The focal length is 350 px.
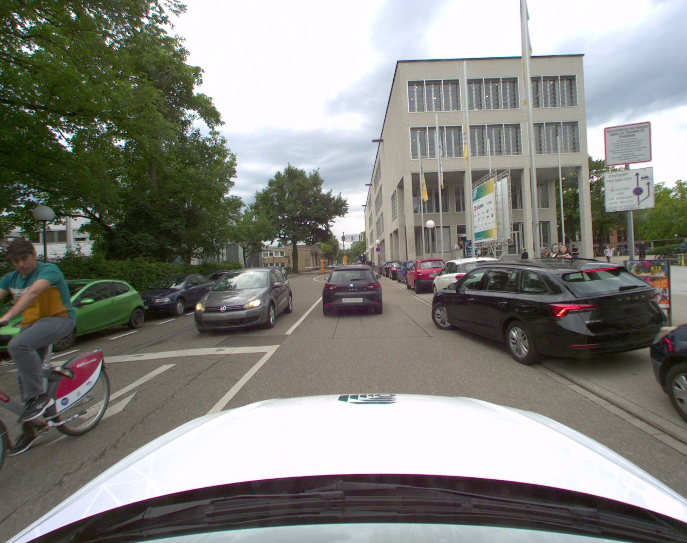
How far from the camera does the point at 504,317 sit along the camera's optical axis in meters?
5.38

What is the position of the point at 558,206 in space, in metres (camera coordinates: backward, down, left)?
(-35.83, -6.76, -22.83)

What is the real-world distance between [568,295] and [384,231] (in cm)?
4957

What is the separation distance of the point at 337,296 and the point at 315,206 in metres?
46.6

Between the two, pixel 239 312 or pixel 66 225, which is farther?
pixel 66 225

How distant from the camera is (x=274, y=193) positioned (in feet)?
195

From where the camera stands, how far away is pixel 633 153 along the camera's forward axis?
6.23 meters

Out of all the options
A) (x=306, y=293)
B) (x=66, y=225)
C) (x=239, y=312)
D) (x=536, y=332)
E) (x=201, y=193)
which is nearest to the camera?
(x=536, y=332)

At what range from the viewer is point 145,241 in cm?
1838

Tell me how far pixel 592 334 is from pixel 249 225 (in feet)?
127

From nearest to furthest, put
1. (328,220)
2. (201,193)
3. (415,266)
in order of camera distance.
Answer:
(415,266) → (201,193) → (328,220)

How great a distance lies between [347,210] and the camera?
6301 centimetres

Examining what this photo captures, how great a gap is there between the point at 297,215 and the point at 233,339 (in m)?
58.8

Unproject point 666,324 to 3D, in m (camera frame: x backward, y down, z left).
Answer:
(-3.26, 0.51, -3.14)

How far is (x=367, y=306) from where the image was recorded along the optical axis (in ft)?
30.7

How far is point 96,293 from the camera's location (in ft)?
33.7

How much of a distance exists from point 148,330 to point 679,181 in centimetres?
10625

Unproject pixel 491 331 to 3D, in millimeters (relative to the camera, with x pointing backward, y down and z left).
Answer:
(-5718, 987, -2458)

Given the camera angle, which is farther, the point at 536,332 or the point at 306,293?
the point at 306,293

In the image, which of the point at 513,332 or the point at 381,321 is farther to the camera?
the point at 381,321

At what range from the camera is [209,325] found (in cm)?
795

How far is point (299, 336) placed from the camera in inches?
282

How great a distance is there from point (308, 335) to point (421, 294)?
845cm
